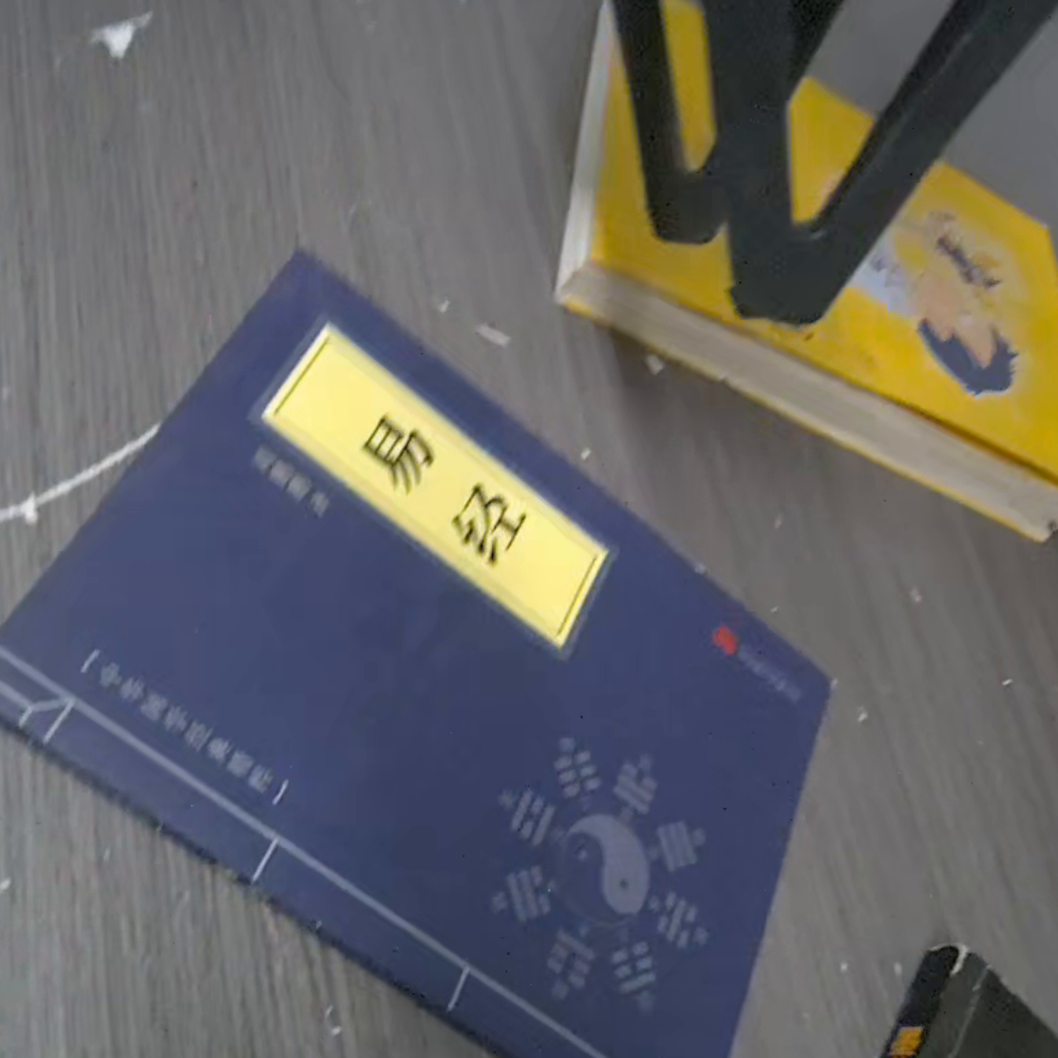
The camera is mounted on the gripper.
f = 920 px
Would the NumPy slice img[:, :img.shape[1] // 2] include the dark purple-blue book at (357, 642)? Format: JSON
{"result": "yes"}
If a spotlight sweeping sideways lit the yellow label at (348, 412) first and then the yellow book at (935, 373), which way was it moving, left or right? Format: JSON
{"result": "right"}
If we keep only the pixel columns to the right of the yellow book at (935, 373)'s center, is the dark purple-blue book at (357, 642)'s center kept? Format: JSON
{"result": "no"}
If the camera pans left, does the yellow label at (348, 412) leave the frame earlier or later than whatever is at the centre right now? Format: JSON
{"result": "later"}
